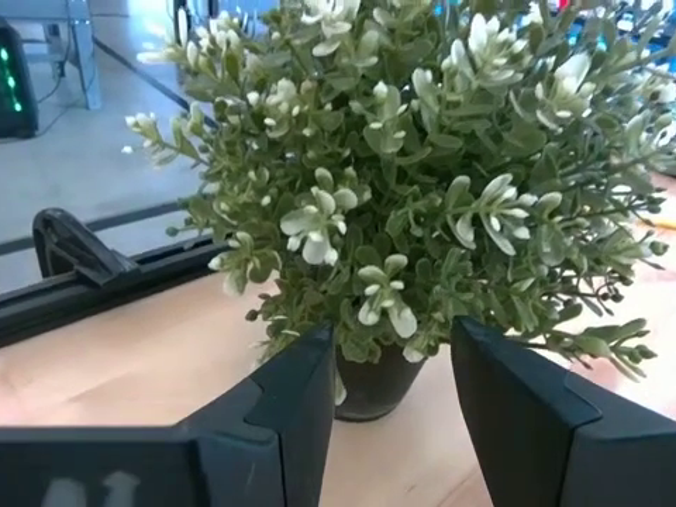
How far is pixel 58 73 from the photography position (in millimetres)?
2502

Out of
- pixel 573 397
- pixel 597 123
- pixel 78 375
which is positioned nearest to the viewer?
pixel 573 397

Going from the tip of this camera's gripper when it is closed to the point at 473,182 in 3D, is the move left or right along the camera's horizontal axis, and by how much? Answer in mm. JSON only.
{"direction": "right", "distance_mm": 28}

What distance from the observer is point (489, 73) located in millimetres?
106

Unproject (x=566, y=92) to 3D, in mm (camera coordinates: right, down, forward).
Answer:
(49, -35, 96)

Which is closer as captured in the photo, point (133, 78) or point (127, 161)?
point (127, 161)

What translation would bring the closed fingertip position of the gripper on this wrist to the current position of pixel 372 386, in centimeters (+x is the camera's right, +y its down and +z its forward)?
(0.4, 4.4, 11.1)

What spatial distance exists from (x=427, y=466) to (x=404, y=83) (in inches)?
6.89

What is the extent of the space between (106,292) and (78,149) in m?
2.156

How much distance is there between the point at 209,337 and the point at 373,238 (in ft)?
0.581

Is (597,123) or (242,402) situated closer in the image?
(242,402)

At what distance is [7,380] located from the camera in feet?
0.771

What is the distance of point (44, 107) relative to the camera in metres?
2.395

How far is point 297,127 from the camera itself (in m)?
0.143

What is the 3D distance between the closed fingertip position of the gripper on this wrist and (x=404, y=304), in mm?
13

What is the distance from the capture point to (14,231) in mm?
1571

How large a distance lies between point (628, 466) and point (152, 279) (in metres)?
0.290

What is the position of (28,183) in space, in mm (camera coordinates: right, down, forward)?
(-1217, -274, 1816)

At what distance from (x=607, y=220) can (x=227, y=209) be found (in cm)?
11.3

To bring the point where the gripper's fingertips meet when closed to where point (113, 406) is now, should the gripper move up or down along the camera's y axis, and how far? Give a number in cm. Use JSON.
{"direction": "down", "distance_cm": 5.7}

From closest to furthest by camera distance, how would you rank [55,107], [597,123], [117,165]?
[597,123], [117,165], [55,107]

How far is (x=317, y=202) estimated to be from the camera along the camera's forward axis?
0.382 feet

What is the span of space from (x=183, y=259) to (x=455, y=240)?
0.747 ft

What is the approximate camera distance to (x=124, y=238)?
5.333 ft

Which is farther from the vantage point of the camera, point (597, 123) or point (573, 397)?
point (597, 123)

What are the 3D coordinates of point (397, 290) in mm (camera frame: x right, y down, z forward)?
(17, 10, 125)

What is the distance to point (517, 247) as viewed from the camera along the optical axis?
0.128 meters
